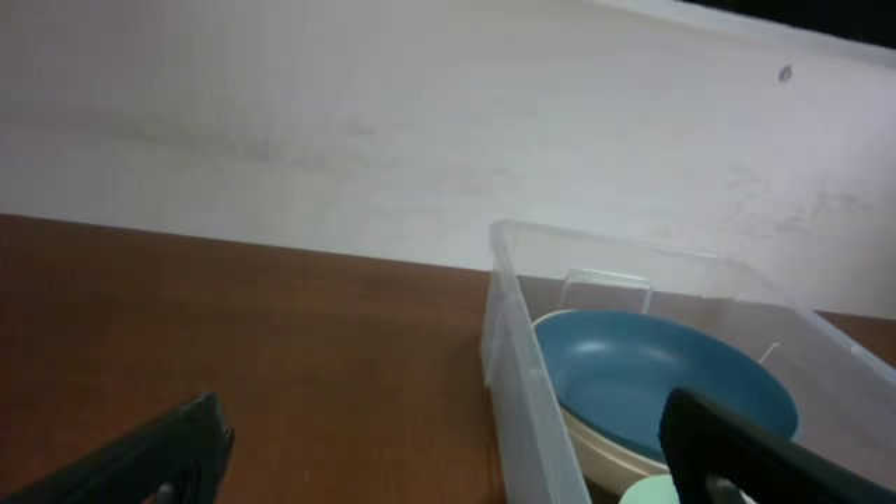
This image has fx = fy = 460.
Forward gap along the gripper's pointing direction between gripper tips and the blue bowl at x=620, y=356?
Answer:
11.4 inches from the fingertips.
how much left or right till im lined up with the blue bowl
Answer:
Around 6.7 inches to the right.
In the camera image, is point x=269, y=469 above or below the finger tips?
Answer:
Point x=269, y=469 appears below the finger tips in the camera image.
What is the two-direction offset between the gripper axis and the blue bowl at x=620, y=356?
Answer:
Move the gripper 6.7 inches to the right and 8.6 inches down.
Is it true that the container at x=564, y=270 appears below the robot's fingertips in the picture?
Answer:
No.
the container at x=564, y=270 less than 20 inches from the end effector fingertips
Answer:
Yes
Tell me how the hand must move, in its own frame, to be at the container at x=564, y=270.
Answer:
The hand-frame displacement from the fingertips to the container at x=564, y=270 is 4.7 inches to the right, 6.1 inches down and 13.9 inches forward.
